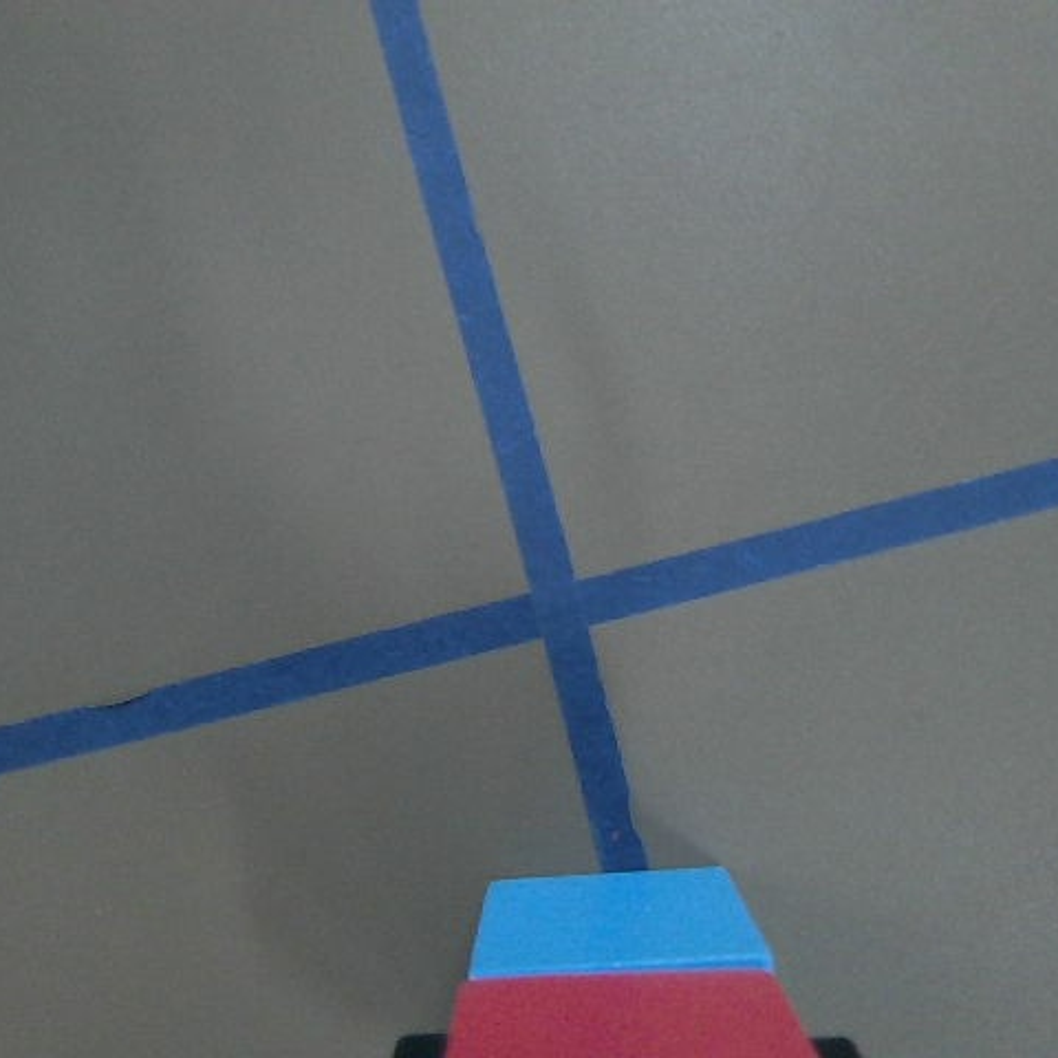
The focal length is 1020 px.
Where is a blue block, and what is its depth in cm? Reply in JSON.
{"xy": [638, 920], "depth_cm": 18.4}
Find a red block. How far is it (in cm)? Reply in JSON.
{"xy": [693, 1012], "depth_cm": 14.5}
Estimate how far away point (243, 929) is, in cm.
21.7
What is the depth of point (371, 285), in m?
0.219
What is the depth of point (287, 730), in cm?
21.7
